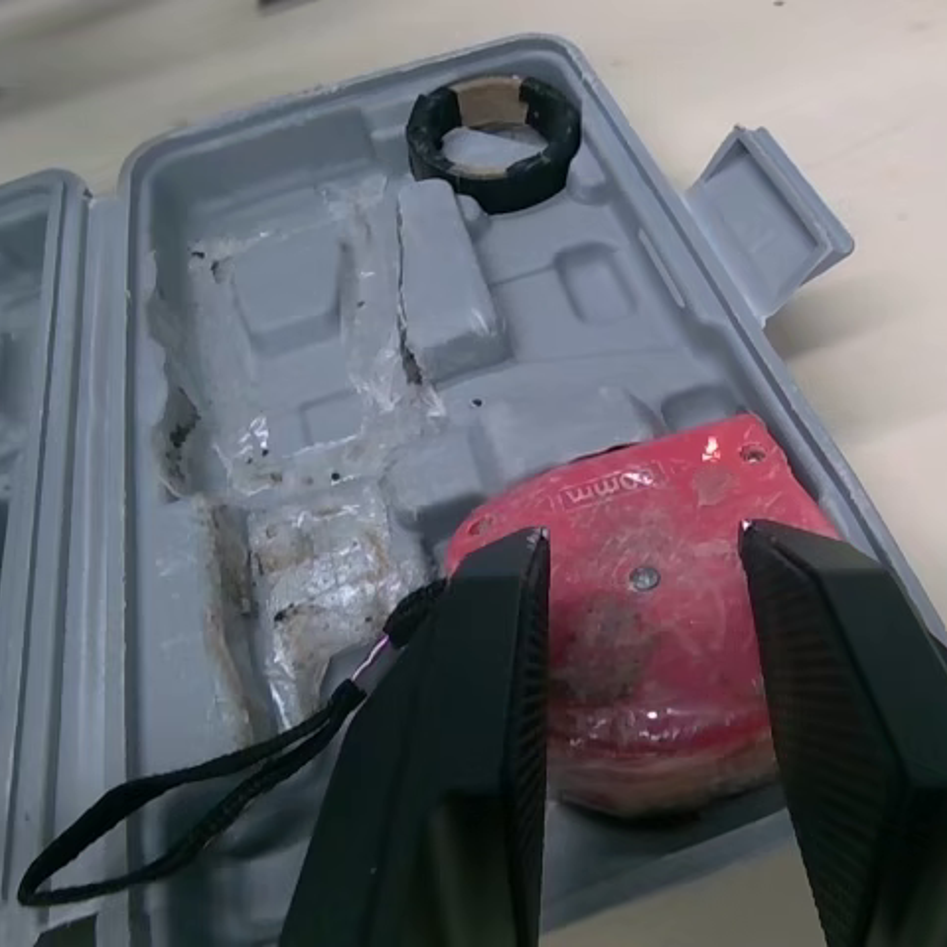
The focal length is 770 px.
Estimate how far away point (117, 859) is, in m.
0.106
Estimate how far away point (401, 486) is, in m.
0.146
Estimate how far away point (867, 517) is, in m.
0.118
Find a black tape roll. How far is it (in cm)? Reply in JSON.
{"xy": [490, 99], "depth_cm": 20.6}
